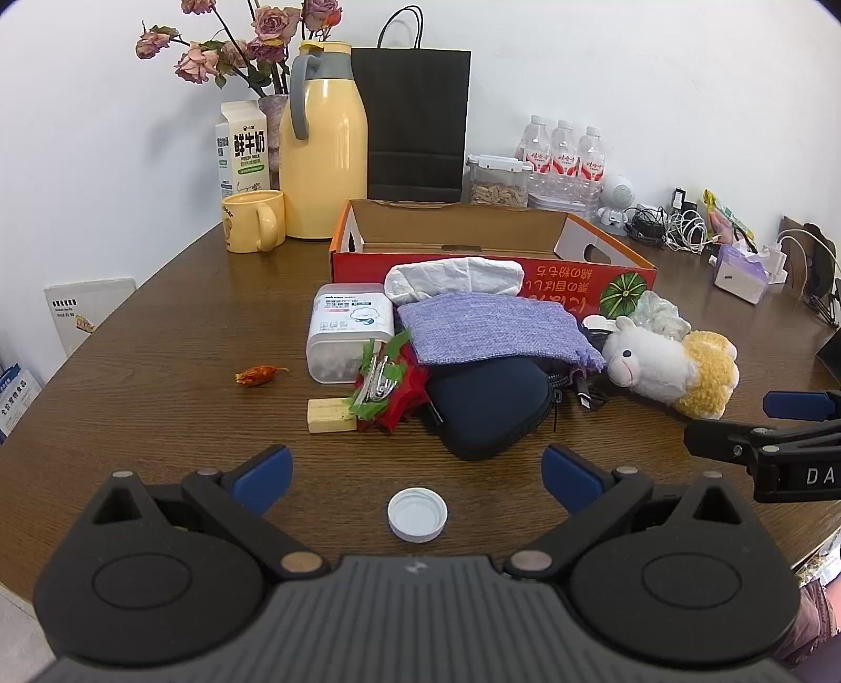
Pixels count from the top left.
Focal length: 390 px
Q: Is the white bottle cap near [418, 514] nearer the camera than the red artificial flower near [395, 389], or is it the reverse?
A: the white bottle cap
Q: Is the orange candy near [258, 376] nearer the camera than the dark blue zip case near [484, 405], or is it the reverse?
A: the dark blue zip case
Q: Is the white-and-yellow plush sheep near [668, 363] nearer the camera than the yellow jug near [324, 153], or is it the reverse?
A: the white-and-yellow plush sheep
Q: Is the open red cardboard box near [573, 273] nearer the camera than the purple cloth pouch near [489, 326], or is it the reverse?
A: the purple cloth pouch
